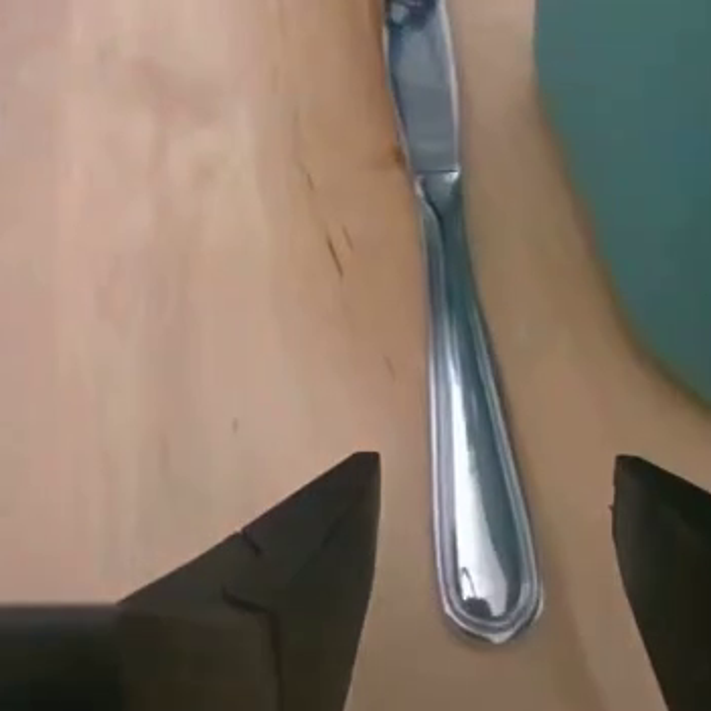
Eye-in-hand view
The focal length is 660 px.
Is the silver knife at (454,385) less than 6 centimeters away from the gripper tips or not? yes
